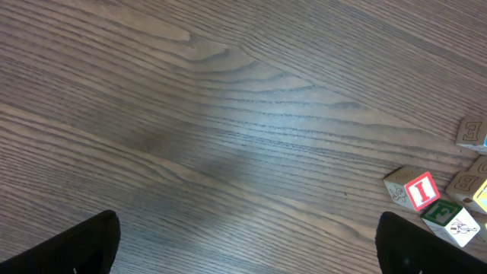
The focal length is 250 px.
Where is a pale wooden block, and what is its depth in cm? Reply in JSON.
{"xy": [409, 183], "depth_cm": 23.5}
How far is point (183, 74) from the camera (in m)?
0.237
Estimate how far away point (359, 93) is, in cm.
26.0
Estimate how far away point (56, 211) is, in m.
0.226
